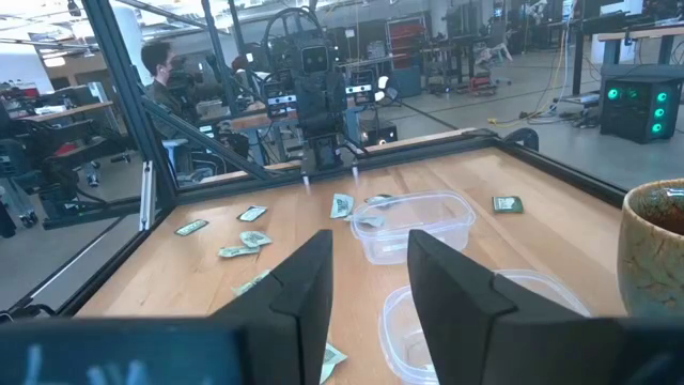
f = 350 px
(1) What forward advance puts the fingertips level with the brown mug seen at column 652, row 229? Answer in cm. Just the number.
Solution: 9.6
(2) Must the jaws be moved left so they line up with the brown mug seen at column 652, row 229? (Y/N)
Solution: N
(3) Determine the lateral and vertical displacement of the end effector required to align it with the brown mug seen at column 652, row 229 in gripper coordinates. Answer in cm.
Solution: 18.0 right, then 4.1 down
